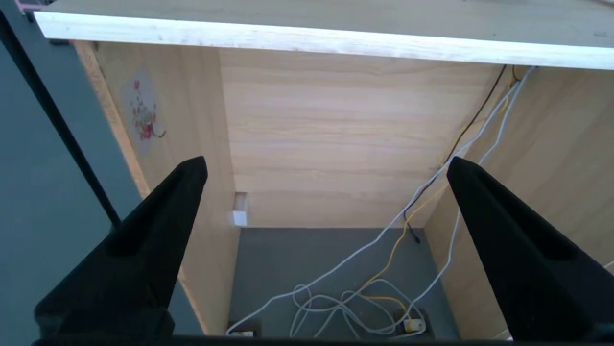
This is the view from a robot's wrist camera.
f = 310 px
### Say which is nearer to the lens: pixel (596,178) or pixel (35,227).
Between pixel (596,178) and pixel (35,227), the one closer to the camera is pixel (596,178).

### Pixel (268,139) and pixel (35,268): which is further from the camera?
Of pixel (268,139) and pixel (35,268), the one farther from the camera is pixel (35,268).

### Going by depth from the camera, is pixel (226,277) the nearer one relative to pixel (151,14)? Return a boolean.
false

